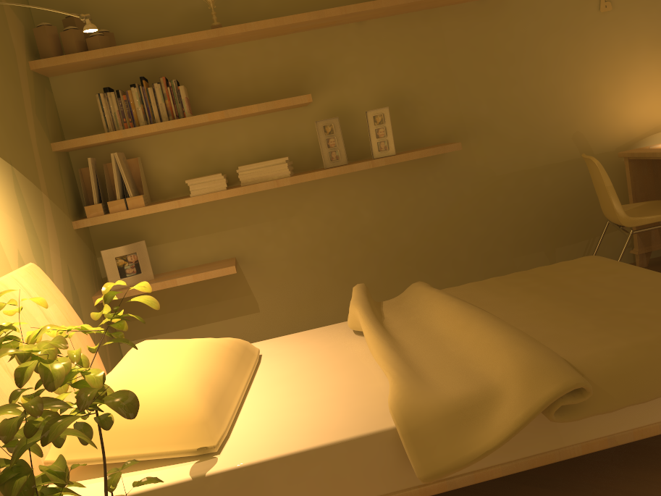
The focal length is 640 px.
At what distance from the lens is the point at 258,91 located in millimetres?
3602

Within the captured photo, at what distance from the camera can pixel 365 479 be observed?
5.41 feet

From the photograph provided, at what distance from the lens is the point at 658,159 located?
3.80 meters

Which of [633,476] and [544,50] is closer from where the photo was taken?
[633,476]

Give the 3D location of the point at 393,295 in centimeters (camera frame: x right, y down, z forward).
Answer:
(38, 28, 387)

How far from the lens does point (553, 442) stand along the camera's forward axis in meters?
1.71

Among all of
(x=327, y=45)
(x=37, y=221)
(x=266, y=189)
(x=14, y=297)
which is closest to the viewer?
(x=14, y=297)

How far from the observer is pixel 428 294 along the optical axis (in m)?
2.48

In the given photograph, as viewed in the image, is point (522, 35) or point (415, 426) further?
point (522, 35)

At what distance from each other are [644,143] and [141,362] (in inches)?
132

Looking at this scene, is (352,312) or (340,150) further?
(340,150)

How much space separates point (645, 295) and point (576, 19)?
2.28 metres

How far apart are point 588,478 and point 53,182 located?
2630 mm

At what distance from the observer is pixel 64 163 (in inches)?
133

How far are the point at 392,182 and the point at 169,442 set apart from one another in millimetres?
2404

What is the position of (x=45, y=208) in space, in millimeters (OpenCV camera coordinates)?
(-1285, -179, 2908)

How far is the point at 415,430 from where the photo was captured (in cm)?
160

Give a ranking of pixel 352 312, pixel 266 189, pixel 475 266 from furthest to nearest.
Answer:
pixel 475 266
pixel 266 189
pixel 352 312

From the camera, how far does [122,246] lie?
3396 millimetres

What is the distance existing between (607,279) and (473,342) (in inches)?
30.1

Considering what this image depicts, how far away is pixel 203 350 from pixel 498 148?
2414mm

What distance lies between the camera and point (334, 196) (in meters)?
3.74

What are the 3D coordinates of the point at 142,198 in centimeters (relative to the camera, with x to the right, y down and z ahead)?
(-97, -25, 333)
